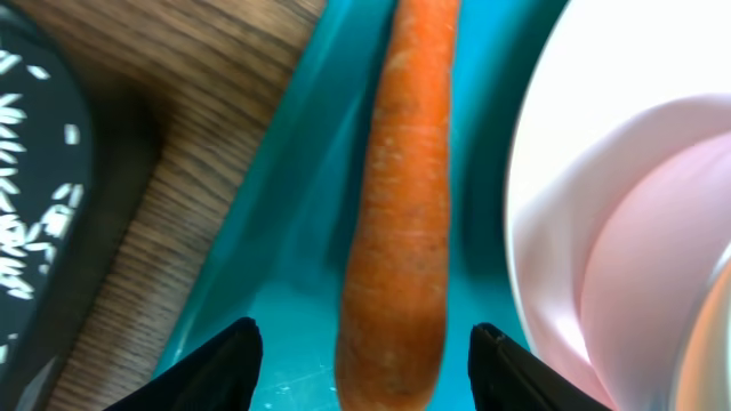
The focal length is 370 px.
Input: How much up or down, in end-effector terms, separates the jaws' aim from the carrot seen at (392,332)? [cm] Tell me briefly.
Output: Go 0.9 centimetres up.
